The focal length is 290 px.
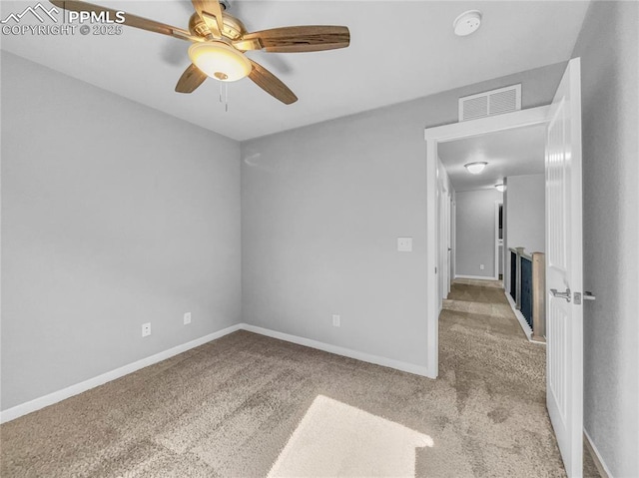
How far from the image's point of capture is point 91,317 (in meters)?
2.24

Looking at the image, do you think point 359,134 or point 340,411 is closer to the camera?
point 340,411

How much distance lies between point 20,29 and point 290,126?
202cm

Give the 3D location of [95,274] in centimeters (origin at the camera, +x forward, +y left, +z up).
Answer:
(227, 177, -28)

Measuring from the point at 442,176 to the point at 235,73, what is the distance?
155 inches

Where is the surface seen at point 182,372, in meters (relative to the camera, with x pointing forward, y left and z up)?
(2.49, 1.19, -1.16)

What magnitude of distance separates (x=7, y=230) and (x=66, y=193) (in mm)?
410

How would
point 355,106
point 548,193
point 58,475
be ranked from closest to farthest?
point 58,475
point 548,193
point 355,106

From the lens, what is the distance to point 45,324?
2.00 m

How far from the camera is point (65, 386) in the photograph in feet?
6.88

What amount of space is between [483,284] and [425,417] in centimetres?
566

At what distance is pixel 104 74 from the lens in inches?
83.0

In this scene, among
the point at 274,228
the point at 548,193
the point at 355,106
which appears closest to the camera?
the point at 548,193

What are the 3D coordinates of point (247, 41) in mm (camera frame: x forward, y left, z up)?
(1369, 345, 943)

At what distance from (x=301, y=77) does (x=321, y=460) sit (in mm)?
2482

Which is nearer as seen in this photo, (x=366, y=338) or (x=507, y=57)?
(x=507, y=57)

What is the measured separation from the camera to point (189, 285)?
298 cm

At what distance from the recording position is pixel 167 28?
1.28 meters

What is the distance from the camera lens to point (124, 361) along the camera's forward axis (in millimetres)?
2445

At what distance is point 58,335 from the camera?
2066 mm

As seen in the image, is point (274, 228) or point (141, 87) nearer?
point (141, 87)

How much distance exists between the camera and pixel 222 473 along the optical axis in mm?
1437

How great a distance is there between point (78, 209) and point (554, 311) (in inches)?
130
